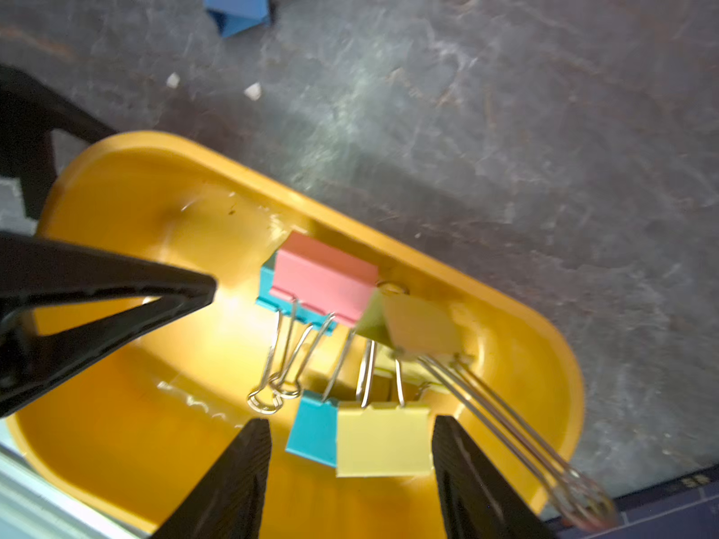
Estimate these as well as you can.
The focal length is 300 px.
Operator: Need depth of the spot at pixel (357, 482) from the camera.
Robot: 20.3 centimetres
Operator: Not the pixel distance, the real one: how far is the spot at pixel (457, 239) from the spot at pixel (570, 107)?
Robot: 9.4 centimetres
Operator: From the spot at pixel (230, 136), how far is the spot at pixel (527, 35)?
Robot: 18.1 centimetres
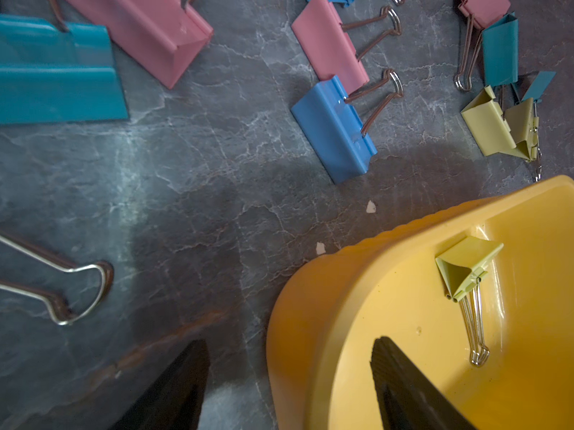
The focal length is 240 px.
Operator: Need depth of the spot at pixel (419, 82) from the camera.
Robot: 19.6 centimetres
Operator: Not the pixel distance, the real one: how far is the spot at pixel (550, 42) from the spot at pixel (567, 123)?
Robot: 11.0 centimetres
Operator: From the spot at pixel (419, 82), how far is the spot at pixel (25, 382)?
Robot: 27.8 centimetres
